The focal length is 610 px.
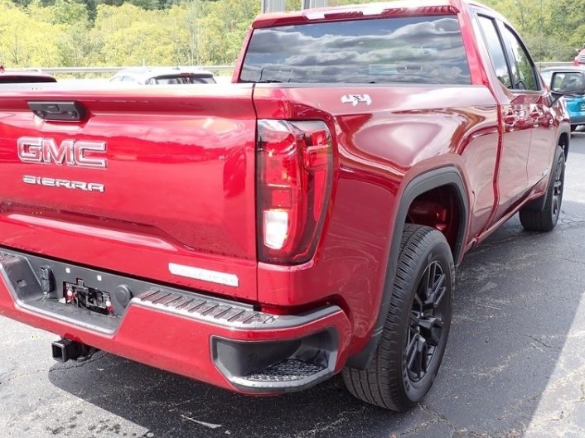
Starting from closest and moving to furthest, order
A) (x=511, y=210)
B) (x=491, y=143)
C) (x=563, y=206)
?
(x=491, y=143), (x=511, y=210), (x=563, y=206)

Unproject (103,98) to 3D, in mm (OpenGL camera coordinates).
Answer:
(-705, 450, -2238)

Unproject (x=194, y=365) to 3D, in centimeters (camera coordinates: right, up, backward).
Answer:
(-35, -52, -215)

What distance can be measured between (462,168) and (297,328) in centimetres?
155

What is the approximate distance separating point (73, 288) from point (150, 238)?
0.53m

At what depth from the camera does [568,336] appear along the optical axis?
3886mm

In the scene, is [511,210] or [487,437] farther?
[511,210]

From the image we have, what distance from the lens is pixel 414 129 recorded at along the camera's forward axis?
2.64 meters

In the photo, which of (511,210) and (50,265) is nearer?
(50,265)

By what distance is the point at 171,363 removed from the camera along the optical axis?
222 centimetres

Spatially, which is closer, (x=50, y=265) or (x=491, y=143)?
(x=50, y=265)

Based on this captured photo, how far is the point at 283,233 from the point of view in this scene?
2.01 meters

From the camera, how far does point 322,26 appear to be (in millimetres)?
4236

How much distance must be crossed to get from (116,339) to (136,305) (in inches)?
8.1

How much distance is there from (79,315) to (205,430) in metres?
0.80

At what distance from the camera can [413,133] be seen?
8.61ft

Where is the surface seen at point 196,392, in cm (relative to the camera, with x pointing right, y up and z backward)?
(-49, -89, -312)

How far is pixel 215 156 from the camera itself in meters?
2.05

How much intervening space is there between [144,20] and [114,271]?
165 ft

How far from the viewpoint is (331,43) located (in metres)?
4.16

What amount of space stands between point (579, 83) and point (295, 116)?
3890 mm

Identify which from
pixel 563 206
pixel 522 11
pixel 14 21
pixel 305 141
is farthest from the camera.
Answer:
pixel 522 11

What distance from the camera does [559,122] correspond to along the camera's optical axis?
5.82 metres
